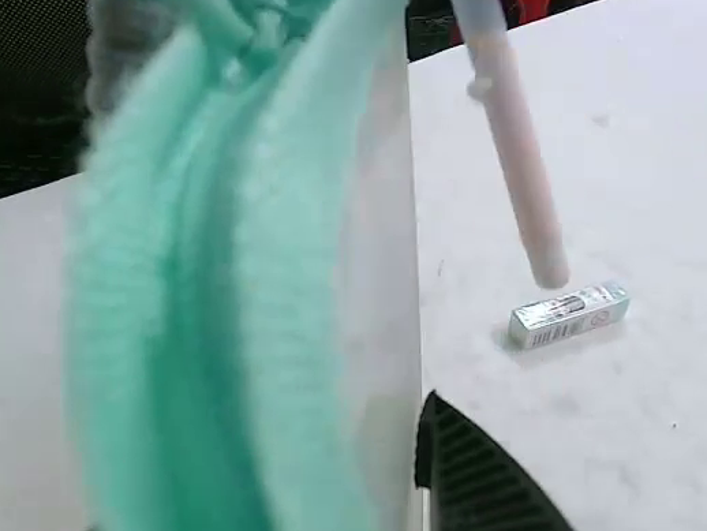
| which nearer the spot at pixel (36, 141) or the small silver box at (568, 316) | the small silver box at (568, 316) |
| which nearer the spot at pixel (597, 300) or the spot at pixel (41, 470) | the spot at pixel (41, 470) |
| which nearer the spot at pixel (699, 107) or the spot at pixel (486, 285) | the spot at pixel (486, 285) |
